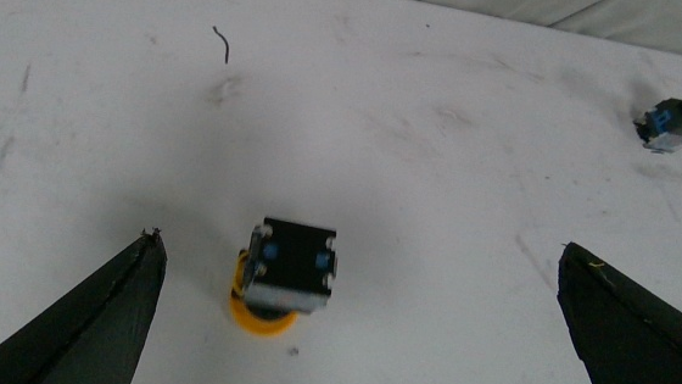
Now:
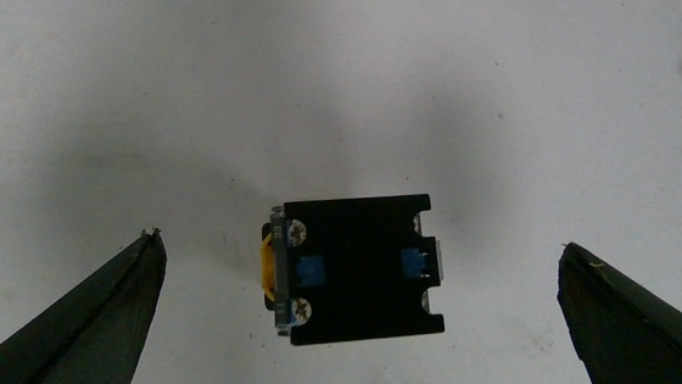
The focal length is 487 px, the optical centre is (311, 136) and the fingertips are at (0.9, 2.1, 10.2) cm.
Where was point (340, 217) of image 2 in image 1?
[290, 230]
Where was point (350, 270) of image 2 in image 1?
[289, 256]
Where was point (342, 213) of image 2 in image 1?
[292, 229]
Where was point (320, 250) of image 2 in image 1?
[277, 243]
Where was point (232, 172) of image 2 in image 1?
[220, 230]
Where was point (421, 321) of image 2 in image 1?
[321, 289]
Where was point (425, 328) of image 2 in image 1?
[322, 293]
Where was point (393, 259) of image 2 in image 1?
[312, 256]
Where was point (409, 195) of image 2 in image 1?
[326, 230]
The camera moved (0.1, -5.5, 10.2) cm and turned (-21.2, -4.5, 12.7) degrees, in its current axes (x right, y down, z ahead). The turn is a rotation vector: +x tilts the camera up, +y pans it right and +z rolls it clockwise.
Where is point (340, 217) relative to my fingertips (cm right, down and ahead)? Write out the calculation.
Same point in image 1: (290, 230)
Lens distortion: small
Without the rotation = (290, 230) rotated by (21.2, 4.5, -12.7) degrees = (329, 47)
Disparity in y = 47 − 217 = -170 px
Pixels from centre = 47 − 136 = -89 px
Depth = (focal length × move down − pixels from centre × move ahead) / disparity = (487 × (-5.5) − (-89) × 10.2) / (-170) = (-2678.5 − (-907.8)) / (-170) = -1770.7 / (-170) = 10.4 cm
Right of the camera = (x − centre x) × depth / focal length = (340 − 311) × 10.4 / 487 = 0.6 cm
Down from the camera = (y − centre y) × depth / focal length = (217 − 136) × 10.4 / 487 = 1.7 cm
Offset = (right, down, depth) − fingertips = (0.6, 1.7, 10.4) − (0.9, 2.1, 10.2) = (-0.3, -0.4, 0.2) cm
If I closed now, would that point be between the fingertips? yes
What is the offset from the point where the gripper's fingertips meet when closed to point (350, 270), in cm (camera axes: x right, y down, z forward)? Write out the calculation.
Same point in image 1: (289, 256)
Lens distortion: small
Without the rotation = (289, 256) rotated by (21.2, 4.5, -12.7) degrees = (334, 72)
Disparity in y = 72 − 270 = -198 px
Pixels from centre = 72 − 136 = -64 px
Depth = (focal length × move down − pixels from centre × move ahead) / disparity = (487 × (-5.5) − (-64) × 10.2) / (-198) = (-2678.5 − (-652.8)) / (-198) = -2025.7 / (-198) = 10.2 cm
Right of the camera = (x − centre x) × depth / focal length = (350 − 311) × 10.2 / 487 = 0.8 cm
Down from the camera = (y − centre y) × depth / focal length = (270 − 136) × 10.2 / 487 = 2.8 cm
Offset = (right, down, depth) − fingertips = (0.8, 2.8, 10.2) − (0.9, 2.1, 10.2) = (-0.1, 0.7, 0.0) cm
If I closed now, would that point be between the fingertips? yes
